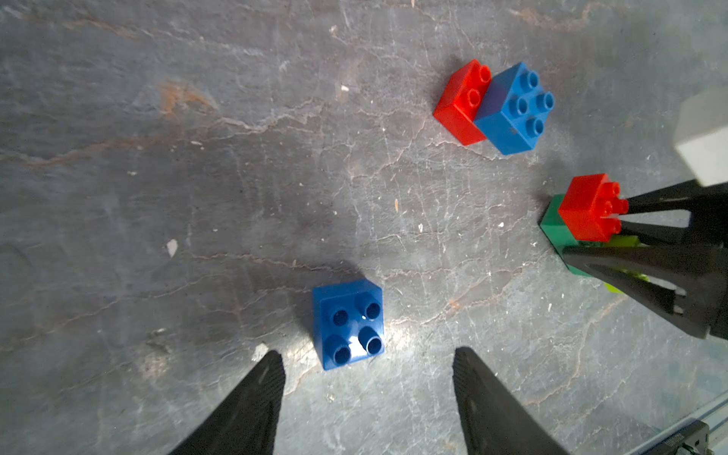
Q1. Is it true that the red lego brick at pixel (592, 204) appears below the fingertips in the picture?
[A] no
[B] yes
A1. A

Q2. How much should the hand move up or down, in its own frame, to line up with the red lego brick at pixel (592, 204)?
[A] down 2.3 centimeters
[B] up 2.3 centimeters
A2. B

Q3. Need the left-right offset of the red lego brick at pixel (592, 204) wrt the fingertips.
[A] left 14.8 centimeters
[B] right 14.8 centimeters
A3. B

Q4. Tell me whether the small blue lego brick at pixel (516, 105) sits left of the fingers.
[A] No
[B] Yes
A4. A

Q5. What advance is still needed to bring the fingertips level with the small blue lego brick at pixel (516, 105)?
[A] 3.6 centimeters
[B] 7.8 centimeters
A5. B

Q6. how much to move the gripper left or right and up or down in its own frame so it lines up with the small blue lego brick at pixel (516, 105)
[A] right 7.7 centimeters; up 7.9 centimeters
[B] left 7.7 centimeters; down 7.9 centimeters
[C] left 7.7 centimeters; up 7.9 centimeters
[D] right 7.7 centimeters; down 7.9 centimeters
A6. A

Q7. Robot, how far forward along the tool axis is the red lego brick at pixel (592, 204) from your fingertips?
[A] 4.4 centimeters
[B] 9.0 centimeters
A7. B

